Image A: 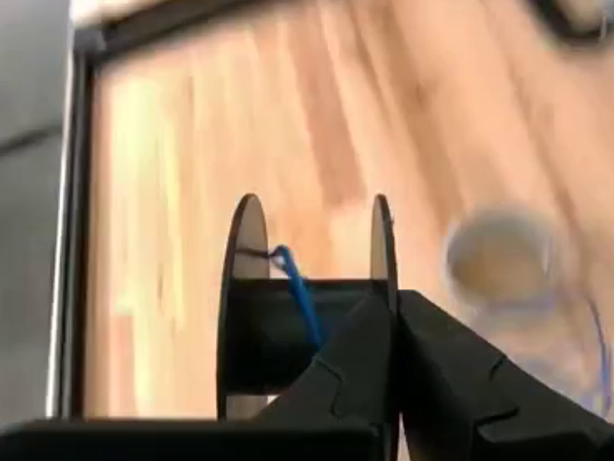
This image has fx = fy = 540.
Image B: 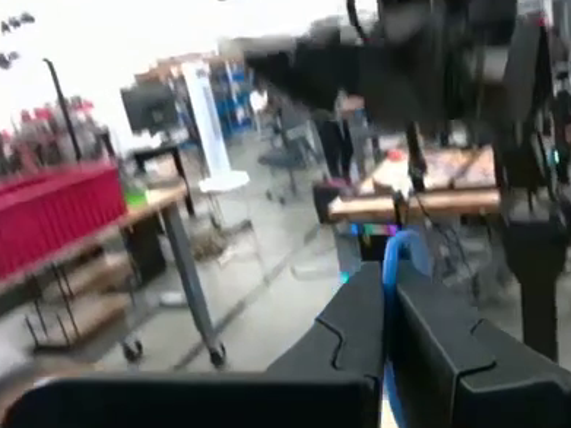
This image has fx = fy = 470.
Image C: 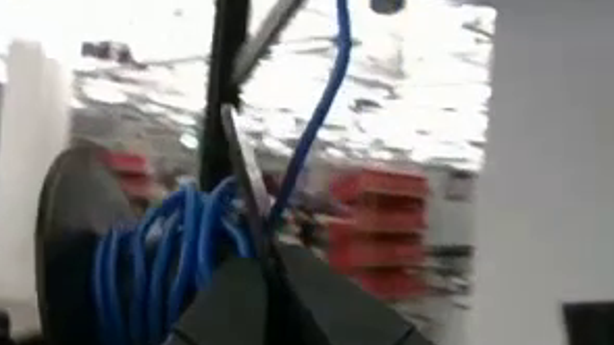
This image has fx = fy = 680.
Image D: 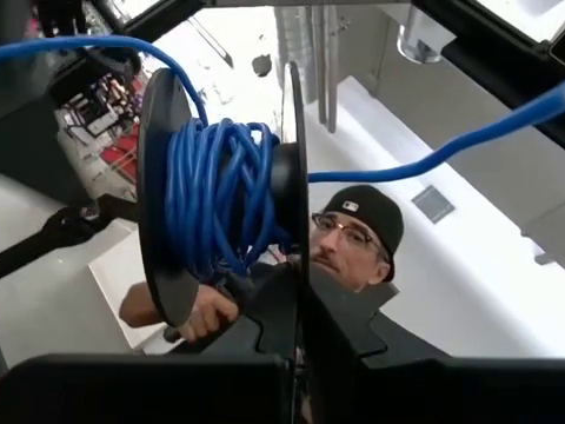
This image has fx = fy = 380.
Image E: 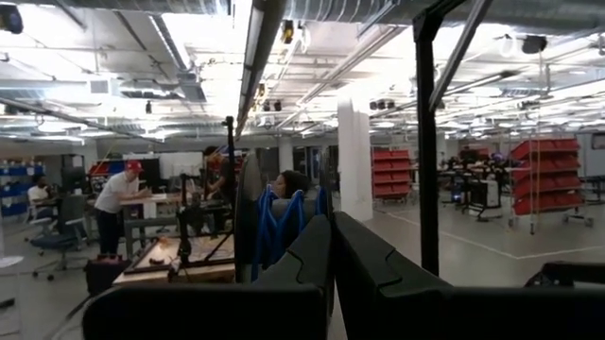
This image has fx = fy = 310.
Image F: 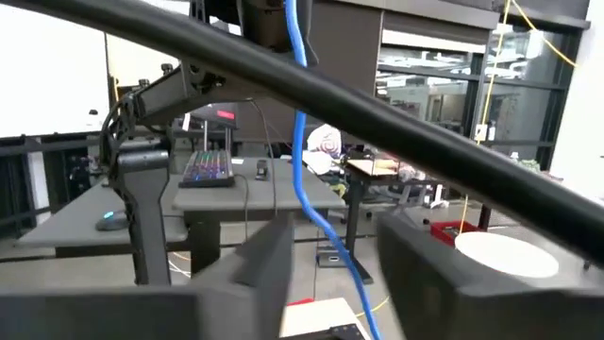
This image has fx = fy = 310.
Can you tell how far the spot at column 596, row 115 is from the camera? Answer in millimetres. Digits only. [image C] 3435
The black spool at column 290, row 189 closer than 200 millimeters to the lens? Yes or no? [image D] Yes
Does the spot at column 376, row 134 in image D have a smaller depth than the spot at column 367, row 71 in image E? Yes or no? Yes
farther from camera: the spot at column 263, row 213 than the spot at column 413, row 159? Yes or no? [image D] No
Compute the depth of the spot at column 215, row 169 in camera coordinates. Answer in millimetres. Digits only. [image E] 3755
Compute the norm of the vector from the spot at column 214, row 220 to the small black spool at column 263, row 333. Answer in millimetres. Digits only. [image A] 477
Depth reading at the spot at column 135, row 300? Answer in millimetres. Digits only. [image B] 2462
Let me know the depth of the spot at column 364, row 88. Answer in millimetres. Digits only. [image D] 3813
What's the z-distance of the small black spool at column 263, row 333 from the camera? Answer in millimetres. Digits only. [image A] 119
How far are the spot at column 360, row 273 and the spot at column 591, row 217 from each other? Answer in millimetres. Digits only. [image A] 212
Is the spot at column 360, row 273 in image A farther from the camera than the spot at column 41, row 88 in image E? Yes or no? No
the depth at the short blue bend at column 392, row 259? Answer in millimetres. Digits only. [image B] 101
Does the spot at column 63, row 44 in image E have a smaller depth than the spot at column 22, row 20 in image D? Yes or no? No
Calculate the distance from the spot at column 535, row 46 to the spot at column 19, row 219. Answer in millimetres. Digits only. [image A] 1684
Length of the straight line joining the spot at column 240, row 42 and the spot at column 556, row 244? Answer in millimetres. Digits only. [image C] 3085
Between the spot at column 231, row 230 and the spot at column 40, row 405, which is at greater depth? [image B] spot at column 231, row 230
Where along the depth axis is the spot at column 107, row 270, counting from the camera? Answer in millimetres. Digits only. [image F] 2133
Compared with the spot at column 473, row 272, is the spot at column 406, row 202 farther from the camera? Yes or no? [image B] No
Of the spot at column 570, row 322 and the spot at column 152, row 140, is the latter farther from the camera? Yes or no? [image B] Yes
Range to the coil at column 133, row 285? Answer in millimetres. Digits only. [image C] 114
